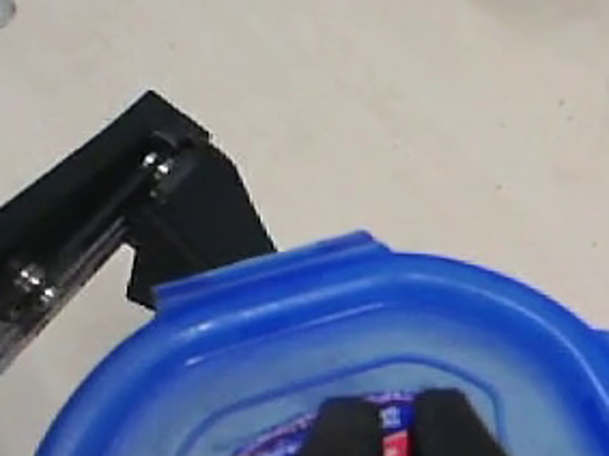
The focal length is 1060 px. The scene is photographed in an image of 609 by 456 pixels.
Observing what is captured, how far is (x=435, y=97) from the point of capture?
424 mm

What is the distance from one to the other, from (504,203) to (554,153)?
0.107 ft

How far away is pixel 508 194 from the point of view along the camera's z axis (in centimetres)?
39.1

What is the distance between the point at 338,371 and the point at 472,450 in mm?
42

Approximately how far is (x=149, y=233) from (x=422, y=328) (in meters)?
0.063

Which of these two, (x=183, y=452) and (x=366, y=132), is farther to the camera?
(x=366, y=132)

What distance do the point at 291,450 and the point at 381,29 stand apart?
33.8 cm

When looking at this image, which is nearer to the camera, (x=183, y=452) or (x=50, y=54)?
(x=183, y=452)

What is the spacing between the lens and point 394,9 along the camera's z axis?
0.458 m

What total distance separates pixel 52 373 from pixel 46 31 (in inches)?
6.65

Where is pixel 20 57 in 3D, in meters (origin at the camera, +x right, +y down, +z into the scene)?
(-0.116, -0.070, 0.443)

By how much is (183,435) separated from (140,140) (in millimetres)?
64

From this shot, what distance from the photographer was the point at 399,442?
0.128 metres

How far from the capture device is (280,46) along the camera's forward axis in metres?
0.444

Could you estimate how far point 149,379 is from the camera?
0.137m

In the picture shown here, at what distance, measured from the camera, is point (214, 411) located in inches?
5.38

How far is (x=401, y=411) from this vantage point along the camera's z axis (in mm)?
133

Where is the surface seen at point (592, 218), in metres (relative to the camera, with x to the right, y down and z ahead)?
(0.105, -0.004, 0.383)

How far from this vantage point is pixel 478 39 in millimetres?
445

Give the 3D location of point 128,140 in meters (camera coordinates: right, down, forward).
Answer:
(-0.030, -0.015, 0.180)
